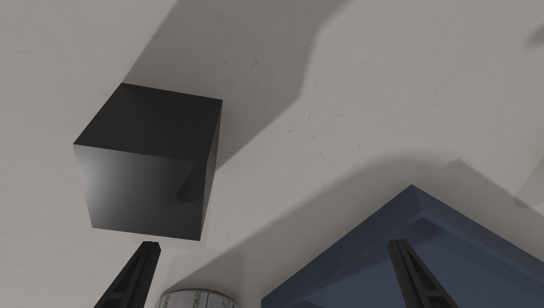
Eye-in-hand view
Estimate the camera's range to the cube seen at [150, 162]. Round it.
11 centimetres.

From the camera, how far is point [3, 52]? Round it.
13 centimetres.

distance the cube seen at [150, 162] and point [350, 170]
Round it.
10 centimetres.

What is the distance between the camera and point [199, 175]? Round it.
11 centimetres.

